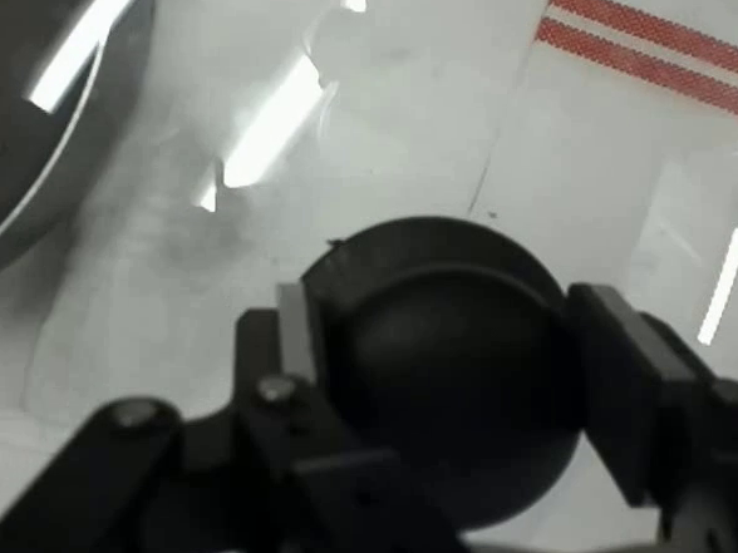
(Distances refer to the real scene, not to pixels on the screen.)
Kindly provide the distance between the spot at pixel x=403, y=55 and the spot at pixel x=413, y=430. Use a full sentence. Taking depth into account, the spot at pixel x=403, y=55 and the spot at pixel x=413, y=430 are 227 mm apart.
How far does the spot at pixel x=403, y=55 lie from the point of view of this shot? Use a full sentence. The spot at pixel x=403, y=55 lies at roughly 355 mm from the camera.
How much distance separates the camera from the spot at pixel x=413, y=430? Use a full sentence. The spot at pixel x=413, y=430 lies at roughly 158 mm from the camera.
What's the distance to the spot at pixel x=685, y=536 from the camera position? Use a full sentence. As far as I can tell, the spot at pixel x=685, y=536 is 122 mm from the camera.
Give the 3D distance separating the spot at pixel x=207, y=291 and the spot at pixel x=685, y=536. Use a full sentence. From the spot at pixel x=207, y=291 to the spot at pixel x=685, y=536 it is 261 mm.
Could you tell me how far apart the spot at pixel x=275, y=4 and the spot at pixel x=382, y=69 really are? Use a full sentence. The spot at pixel x=275, y=4 and the spot at pixel x=382, y=69 are 48 mm apart.
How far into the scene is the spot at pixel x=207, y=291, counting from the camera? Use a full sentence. Along the camera's viewing axis, the spot at pixel x=207, y=291 is 360 mm out.
